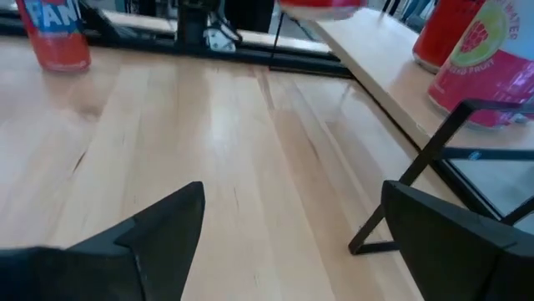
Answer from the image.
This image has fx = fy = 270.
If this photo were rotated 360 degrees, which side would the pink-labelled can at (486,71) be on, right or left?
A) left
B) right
B
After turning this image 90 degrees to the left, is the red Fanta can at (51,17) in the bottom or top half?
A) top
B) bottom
B
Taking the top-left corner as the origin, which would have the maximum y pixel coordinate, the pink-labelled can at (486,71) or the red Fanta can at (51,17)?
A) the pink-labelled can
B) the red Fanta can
A
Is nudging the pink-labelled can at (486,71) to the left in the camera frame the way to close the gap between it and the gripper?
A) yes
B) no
A
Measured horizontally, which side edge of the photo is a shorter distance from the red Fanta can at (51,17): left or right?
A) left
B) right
A
